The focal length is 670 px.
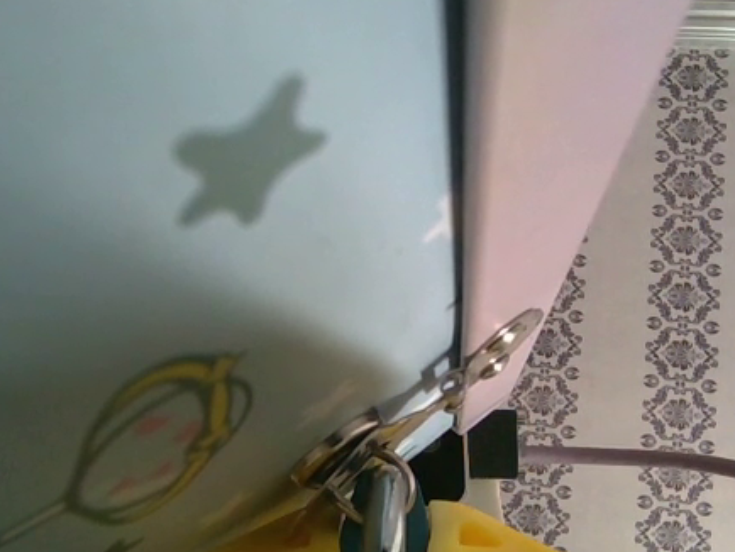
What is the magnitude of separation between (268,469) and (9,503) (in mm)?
31

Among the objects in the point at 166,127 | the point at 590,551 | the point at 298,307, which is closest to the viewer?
the point at 166,127

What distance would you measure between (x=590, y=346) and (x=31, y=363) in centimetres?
69.1

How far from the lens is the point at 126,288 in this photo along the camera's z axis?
4.2 cm

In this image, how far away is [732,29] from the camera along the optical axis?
27.63 inches

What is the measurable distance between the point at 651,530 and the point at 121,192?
717mm

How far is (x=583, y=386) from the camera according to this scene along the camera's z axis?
0.68 meters

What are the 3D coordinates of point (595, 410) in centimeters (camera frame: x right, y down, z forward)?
(23.2, 13.7, 66.9)

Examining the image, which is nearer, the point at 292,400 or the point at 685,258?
the point at 292,400

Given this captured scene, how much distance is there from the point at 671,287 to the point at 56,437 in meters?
0.72

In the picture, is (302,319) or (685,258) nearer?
(302,319)

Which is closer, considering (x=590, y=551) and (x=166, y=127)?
(x=166, y=127)

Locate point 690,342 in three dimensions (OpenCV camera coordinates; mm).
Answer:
(328, 68, 667)

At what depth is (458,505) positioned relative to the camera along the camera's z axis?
89mm

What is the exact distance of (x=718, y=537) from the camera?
2.059ft

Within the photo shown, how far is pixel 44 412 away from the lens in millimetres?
45

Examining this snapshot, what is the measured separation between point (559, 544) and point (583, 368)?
178 millimetres

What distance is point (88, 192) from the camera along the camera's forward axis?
3.5 centimetres

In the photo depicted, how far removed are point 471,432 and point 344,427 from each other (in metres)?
0.14

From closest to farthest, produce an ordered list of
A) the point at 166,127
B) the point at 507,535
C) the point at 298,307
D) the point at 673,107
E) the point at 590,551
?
the point at 166,127
the point at 298,307
the point at 507,535
the point at 590,551
the point at 673,107

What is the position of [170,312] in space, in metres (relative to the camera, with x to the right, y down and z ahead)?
(-0.014, 0.003, 0.046)

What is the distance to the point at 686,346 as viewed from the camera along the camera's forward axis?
2.186 feet

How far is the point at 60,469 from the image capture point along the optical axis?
5.0cm
